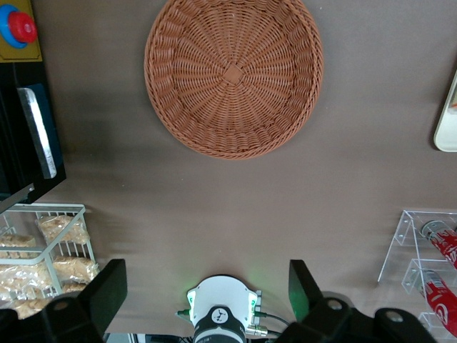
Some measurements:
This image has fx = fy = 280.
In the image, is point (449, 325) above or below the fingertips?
Below.
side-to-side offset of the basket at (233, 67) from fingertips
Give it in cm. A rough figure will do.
2 cm right.
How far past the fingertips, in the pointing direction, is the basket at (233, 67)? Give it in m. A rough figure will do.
About 0.36 m.
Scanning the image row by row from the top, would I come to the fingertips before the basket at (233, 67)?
No.
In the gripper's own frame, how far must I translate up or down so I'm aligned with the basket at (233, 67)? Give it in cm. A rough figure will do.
19 cm up.
